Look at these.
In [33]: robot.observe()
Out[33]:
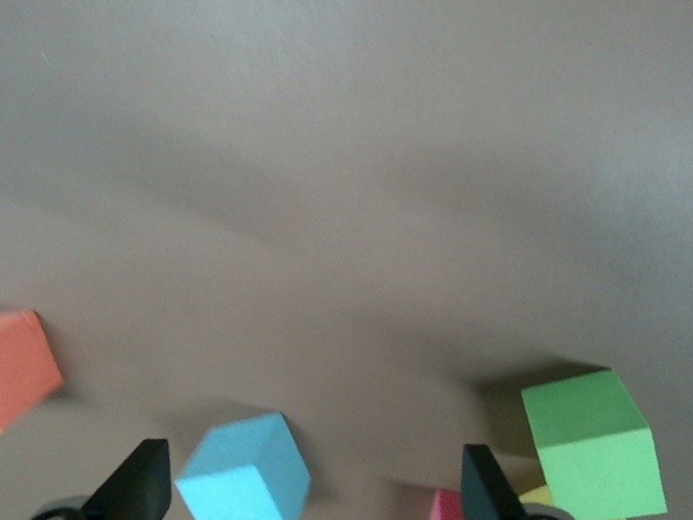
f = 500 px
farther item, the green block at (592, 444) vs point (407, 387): Point (407, 387).
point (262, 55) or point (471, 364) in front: Point (262, 55).
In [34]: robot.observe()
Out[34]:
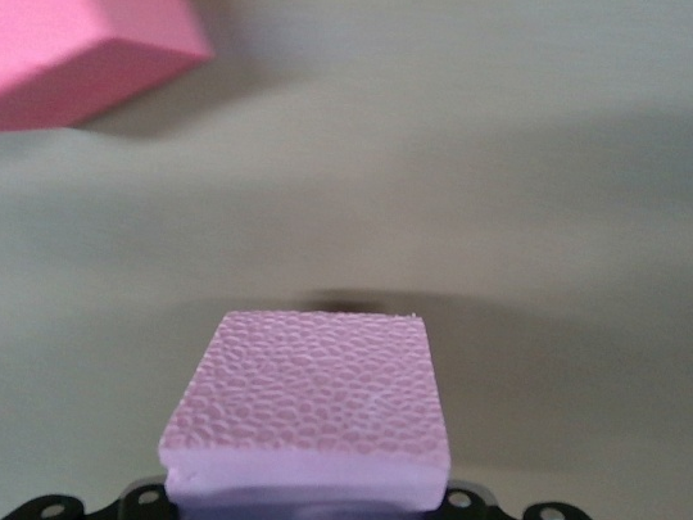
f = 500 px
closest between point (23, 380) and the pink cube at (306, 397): The pink cube at (306, 397).
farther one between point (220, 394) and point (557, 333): Point (557, 333).
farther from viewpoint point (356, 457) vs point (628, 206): Point (628, 206).
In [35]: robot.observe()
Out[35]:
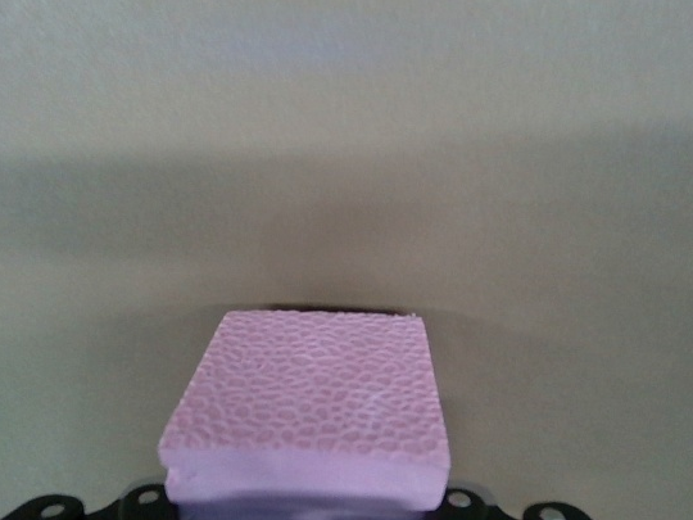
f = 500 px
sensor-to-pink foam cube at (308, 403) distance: 11.1 cm.
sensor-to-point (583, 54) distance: 13.0 cm.
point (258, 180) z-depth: 14.8 cm.
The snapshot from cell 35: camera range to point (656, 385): 16.4 cm.
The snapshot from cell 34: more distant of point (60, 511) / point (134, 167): Point (134, 167).
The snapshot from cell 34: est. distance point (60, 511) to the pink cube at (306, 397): 5.8 cm.
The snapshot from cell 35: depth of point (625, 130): 13.6 cm.
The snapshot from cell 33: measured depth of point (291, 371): 34.5 cm.
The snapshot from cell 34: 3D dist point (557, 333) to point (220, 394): 12.3 cm.
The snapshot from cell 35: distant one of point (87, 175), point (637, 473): Point (637, 473).
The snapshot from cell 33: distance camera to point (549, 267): 30.1 cm.
